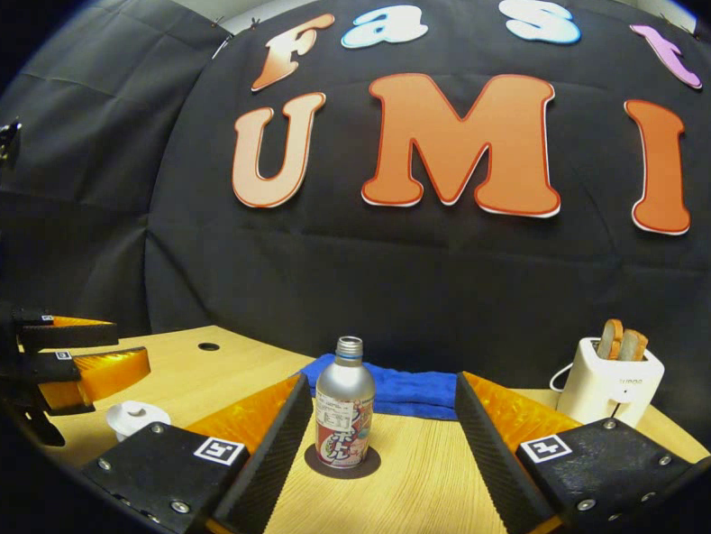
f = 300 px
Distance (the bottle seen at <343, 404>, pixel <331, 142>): 54.7 centimeters
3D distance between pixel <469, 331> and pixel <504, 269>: 13.9 centimeters
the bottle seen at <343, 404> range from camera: 23.9 centimeters
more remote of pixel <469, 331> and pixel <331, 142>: pixel <331, 142>
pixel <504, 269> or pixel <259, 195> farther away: pixel <259, 195>
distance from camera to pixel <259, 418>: 9.9 centimeters
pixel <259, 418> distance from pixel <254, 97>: 87.1 centimeters
